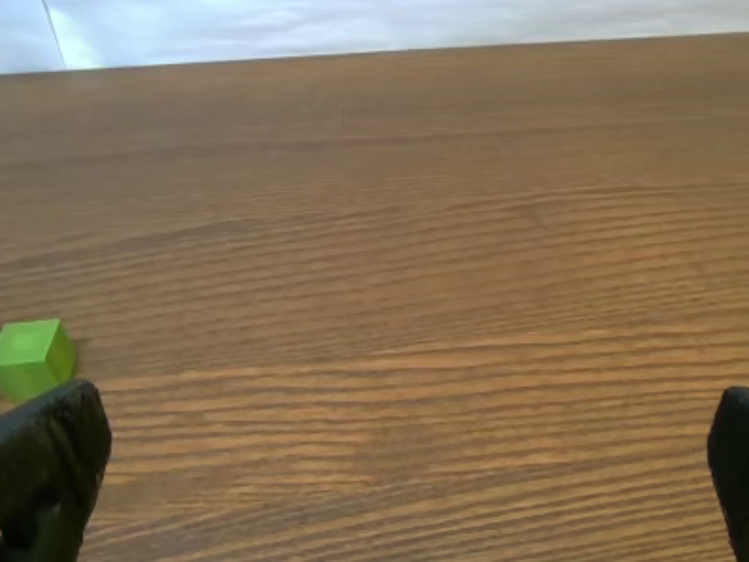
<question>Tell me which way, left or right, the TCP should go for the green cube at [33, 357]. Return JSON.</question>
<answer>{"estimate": "left"}</answer>
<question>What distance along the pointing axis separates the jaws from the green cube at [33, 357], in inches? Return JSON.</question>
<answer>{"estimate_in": 5.8}</answer>
